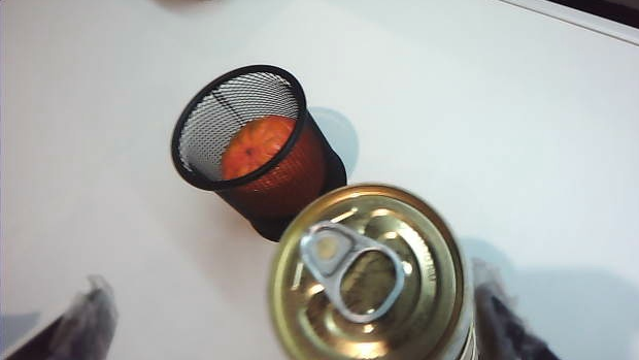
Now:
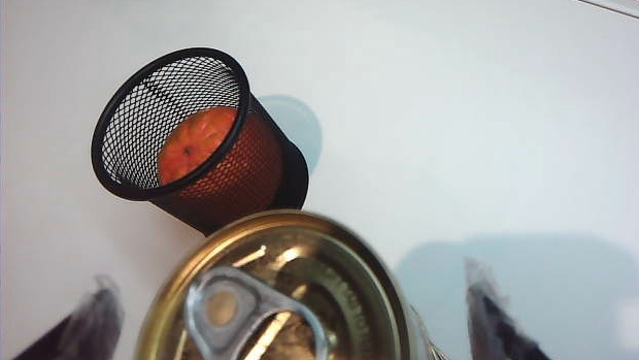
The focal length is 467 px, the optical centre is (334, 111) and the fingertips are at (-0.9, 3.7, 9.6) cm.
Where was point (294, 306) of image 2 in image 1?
[379, 246]
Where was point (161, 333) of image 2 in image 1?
[284, 265]
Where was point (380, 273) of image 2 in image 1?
[441, 226]
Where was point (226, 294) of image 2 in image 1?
[329, 239]
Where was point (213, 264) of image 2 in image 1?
[317, 220]
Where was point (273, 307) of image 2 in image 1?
[364, 247]
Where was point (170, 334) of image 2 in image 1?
[290, 267]
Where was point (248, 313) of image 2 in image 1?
[347, 251]
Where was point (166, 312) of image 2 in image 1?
[287, 251]
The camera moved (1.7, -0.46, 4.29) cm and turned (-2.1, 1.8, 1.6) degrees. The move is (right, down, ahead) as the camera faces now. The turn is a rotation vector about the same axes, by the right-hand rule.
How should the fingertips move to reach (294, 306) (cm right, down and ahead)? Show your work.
Same point in image 1: (379, 246)
Lens distortion: small
With the camera's turn undone = (379, 246) rotated by (2.1, -1.8, -1.6) degrees = (367, 226)
Parallax in y = 226 - 306 = -80 px
Pixels from centre = 226 - 111 = 115 px
Depth = (focal length × move down - pixels from centre × move ahead) / parallax = (467 × (-0.46) - 115 × 4.29) / (-80) = (-214.82 - 493.35) / (-80) = -708.17 / (-80) = 8.9 cm
Right of the camera = (x - centre x) × depth / focal length = (294 - 334) × 8.9 / 467 = -0.8 cm
Down from the camera = (y - centre y) × depth / focal length = (306 - 111) × 8.9 / 467 = 3.7 cm
Offset = (right, down, depth) - fingertips = (-0.8, 3.7, 8.9) - (-0.9, 3.7, 9.6) = (0.1, 0.0, -0.7) cm
Between the fingers? yes
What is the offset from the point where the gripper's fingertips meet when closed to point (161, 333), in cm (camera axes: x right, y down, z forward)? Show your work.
Same point in image 1: (284, 265)
Lens distortion: small
With the camera's turn undone = (284, 265) rotated by (2.1, -1.8, -1.6) degrees = (274, 248)
Parallax in x = 274 - 161 = 113 px
Pixels from centre = 274 - 334 = -60 px
Depth = (focal length × move right - pixels from centre × move ahead) / parallax = (467 × 1.7 - (-60) × 4.29) / 113 = (793.9 - (-257.4)) / 113 = 1051.3 / 113 = 9.3 cm
Right of the camera = (x - centre x) × depth / focal length = (161 - 334) × 9.3 / 467 = -3.4 cm
Down from the camera = (y - centre y) × depth / focal length = (333 - 111) × 9.3 / 467 = 4.4 cm
Offset = (right, down, depth) - fingertips = (-3.4, 4.4, 9.3) - (-0.9, 3.7, 9.6) = (-2.5, 0.7, -0.3) cm
Between the fingers? maybe
